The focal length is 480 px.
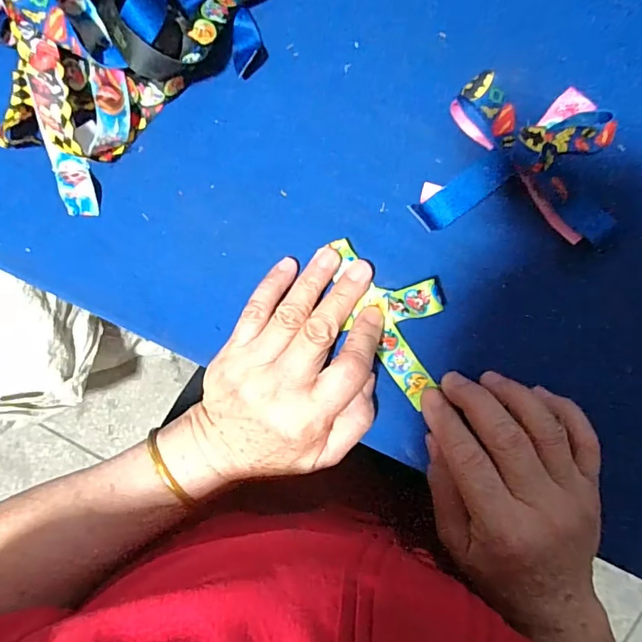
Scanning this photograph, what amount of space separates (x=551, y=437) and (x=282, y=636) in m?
0.179

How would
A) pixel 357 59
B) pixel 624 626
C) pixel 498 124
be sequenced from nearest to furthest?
pixel 498 124 < pixel 357 59 < pixel 624 626

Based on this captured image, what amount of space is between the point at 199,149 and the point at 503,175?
0.629ft

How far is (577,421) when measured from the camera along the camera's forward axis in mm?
284

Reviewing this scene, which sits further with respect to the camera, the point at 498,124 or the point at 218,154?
the point at 218,154

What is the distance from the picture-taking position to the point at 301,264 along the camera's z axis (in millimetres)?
309

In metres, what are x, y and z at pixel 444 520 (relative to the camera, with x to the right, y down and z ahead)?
(0.078, 0.126, 0.303)

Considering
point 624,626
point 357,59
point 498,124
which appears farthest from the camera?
point 624,626

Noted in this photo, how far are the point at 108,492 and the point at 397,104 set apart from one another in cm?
30.8

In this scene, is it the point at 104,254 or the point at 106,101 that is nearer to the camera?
the point at 106,101

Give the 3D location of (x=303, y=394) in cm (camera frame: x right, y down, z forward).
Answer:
(-1.0, 4.3, 27.9)

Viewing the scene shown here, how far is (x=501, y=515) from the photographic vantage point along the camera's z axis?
26.5 cm

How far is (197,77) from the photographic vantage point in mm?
301

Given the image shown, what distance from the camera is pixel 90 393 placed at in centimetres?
111.1

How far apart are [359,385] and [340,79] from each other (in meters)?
0.191

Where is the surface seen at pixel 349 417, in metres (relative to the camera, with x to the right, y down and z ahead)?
(0.018, 0.060, 0.299)

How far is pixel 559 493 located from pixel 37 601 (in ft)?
1.039

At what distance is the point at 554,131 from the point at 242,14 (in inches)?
7.95

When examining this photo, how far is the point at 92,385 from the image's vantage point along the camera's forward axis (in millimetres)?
1106

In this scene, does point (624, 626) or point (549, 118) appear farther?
point (624, 626)

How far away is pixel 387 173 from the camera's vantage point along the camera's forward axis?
303 millimetres

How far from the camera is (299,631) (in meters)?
0.194

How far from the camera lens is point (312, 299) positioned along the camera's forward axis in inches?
11.64
